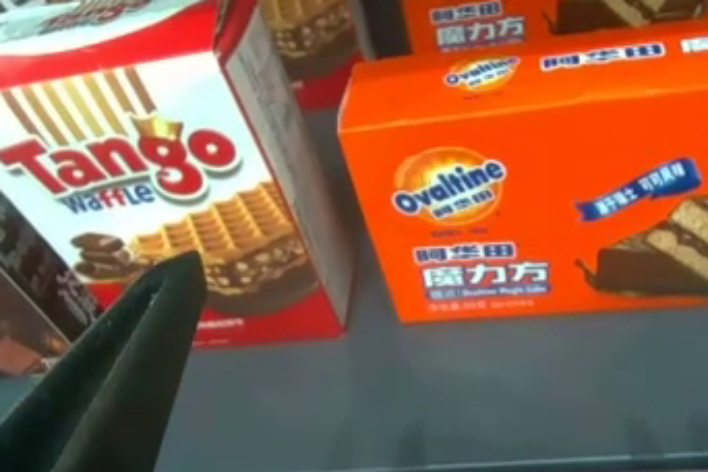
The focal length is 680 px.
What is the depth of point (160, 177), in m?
0.219
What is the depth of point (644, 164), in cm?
21.0
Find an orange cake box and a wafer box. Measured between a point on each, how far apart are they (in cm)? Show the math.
Orange cake box: pixel (595, 166), depth ≈ 21.3 cm
Wafer box: pixel (116, 108), depth ≈ 19.7 cm
Difference in the image plane ≈ 14.5 cm
Depth difference = 21.3 - 19.7 = 1.6 cm
Straight-line distance = sqrt(difference in the image plane^2 + depth difference^2) = sqrt(14.5^2 + 1.6^2) = 14.6 cm
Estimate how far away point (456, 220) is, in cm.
23.7
